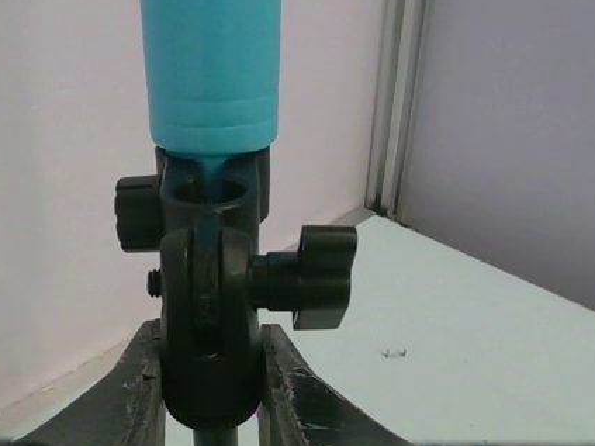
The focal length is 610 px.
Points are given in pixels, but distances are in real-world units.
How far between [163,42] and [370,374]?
338mm

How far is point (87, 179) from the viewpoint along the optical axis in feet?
1.262

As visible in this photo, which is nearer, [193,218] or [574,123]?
[193,218]

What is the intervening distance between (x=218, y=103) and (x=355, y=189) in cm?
50.6

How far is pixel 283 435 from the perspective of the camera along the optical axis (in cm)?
8.4

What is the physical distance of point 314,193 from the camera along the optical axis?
22.94 inches

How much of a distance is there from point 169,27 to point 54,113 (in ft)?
0.828

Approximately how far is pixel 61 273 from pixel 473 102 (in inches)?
15.20

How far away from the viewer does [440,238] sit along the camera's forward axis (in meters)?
0.639

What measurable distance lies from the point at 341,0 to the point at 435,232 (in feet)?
0.838

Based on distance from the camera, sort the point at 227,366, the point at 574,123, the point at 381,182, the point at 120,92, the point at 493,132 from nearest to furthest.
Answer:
the point at 227,366, the point at 120,92, the point at 574,123, the point at 493,132, the point at 381,182

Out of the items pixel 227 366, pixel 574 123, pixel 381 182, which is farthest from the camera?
pixel 381 182

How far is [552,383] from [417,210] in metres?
0.259

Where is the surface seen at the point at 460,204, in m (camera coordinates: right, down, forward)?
(0.156, -0.017, 0.613)

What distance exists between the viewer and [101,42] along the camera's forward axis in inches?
14.17

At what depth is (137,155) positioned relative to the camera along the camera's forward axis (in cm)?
40.9

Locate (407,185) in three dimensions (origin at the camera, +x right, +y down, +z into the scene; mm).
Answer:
(111, -38, 649)

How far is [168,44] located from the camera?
0.131 metres

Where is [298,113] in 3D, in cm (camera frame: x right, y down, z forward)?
(-0.1, -9.2, 52.4)

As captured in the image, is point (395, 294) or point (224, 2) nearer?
point (224, 2)

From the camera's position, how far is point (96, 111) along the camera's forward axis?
1.222ft

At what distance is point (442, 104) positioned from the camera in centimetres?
58.9

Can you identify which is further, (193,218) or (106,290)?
(106,290)
